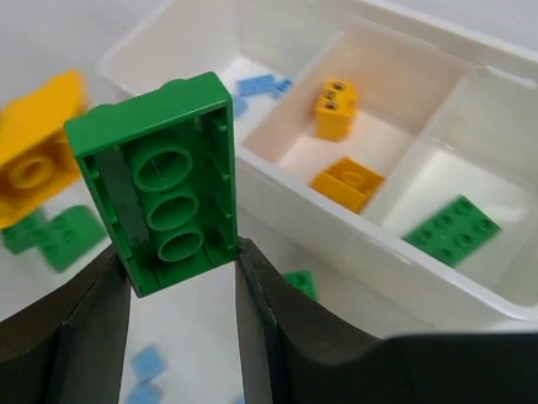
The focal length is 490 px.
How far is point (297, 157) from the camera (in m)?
0.361
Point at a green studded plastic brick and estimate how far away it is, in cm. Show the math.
Location: (153, 153)
Endpoints: (98, 210), (233, 156)
Apparent size = sqrt((233 - 98)^2 + (210 - 156)^2) = 145 px
Physical size ≈ 3.1 cm
Depth = focal length * physical size / apparent size = 490 * 3.1 / 145 = 10.5 cm
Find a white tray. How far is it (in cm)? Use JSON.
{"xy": [470, 116], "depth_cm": 31.0}
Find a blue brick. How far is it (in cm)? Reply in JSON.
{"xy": [142, 403], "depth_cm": 29.8}
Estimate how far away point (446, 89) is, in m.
0.309
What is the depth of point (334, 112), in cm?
33.6
